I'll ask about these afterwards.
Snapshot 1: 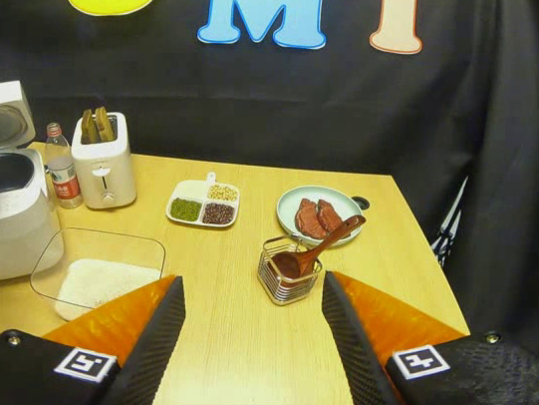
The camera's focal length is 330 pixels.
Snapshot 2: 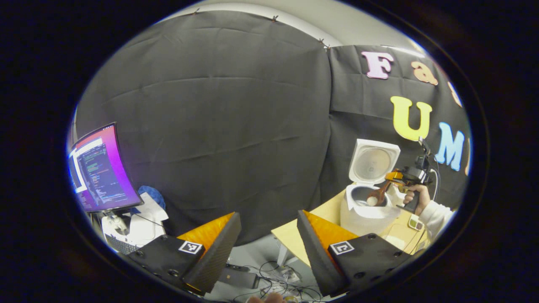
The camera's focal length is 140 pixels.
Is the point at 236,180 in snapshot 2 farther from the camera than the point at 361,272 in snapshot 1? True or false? True.
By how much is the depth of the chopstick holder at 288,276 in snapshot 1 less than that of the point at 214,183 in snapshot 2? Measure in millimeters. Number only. 176
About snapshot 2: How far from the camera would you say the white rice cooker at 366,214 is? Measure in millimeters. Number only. 369
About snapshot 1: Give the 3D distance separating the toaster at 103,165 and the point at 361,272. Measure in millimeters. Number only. 585
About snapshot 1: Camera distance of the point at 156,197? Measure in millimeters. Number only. 730
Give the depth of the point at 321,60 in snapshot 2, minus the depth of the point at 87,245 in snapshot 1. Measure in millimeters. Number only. 297
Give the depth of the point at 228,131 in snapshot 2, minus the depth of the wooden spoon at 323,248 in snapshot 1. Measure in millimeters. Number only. 170
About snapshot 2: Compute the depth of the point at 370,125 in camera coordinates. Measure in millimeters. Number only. 793
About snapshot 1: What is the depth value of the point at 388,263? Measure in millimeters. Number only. 662
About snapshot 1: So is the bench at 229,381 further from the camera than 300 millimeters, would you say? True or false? True.
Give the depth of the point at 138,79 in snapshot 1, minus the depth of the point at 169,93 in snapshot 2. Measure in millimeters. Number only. 344
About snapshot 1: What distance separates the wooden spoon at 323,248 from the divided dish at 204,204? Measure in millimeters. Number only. 341
